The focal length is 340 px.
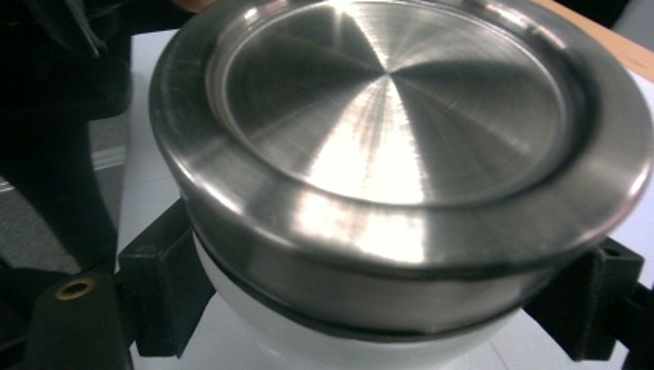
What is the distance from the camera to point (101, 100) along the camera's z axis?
0.314m

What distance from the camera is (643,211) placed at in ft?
0.781

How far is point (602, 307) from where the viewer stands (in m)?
0.065

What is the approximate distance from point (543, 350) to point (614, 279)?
155 millimetres

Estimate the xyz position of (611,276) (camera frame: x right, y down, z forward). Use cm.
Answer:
(5.2, 1.7, 6.1)

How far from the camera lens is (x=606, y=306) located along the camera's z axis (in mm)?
65

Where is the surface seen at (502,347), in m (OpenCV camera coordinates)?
(0.096, 0.089, 0.182)

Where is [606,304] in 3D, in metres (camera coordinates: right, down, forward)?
(0.054, 0.023, 0.065)

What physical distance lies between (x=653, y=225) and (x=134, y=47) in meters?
0.526

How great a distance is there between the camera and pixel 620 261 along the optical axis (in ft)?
0.192

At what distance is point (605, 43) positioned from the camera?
16.04 inches

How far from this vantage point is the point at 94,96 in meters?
0.314

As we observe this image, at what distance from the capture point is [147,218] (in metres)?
0.242

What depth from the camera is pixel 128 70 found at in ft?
1.157
